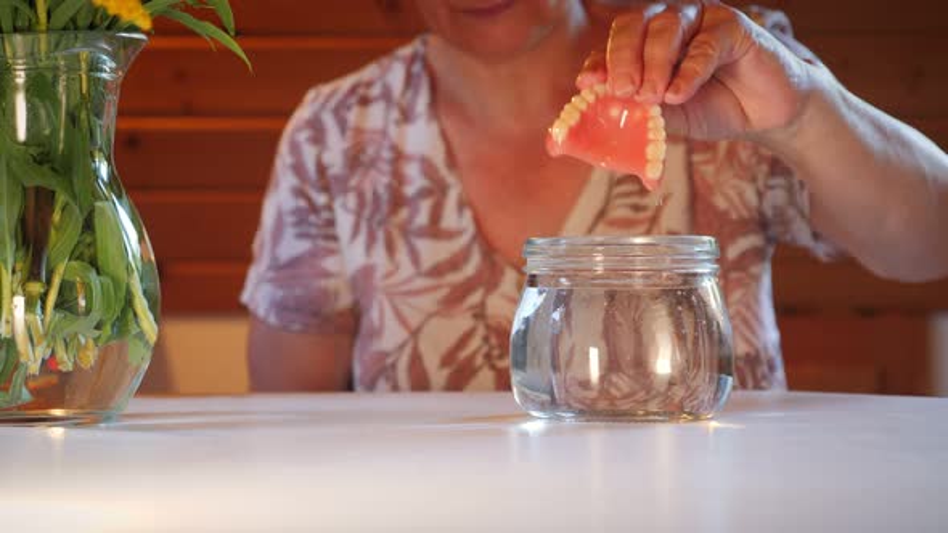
Give the depth of the glass jar located at (622, 329) relative to the camera. Round it. Answer in a sentence.
The glass jar located at (622, 329) sits 1.0 metres from the camera.
Where along the depth axis is the point at (465, 299), counting from the camera? Round it. Answer in a sentence.
The range from the camera to the point at (465, 299) is 1.6 metres.
Does the jar rim located at (624, 246) or the floral patterned blouse located at (434, 259) sit farther from the camera? Answer in a sentence.
When the jar rim located at (624, 246) and the floral patterned blouse located at (434, 259) are compared by camera distance, the farther is the floral patterned blouse.
How far from the floral patterned blouse located at (434, 259) is the glass jar located at (622, 329)? Round it. Answer in a sentence.
The glass jar located at (622, 329) and the floral patterned blouse located at (434, 259) are 0.6 metres apart.
What is the depth value of the point at (254, 55)? Round it. Answer in a sentence.
The depth of the point at (254, 55) is 2.4 metres.
In three-dimensional space, how far apart are the denture located at (611, 134) and the jar rim located at (624, 246)? Round it. Answer in a sentence.
The 3D distance between the denture located at (611, 134) and the jar rim located at (624, 246) comes to 0.1 metres.
Does the point at (404, 334) appear closer to the camera than the denture located at (611, 134) in this picture? True or false?
false
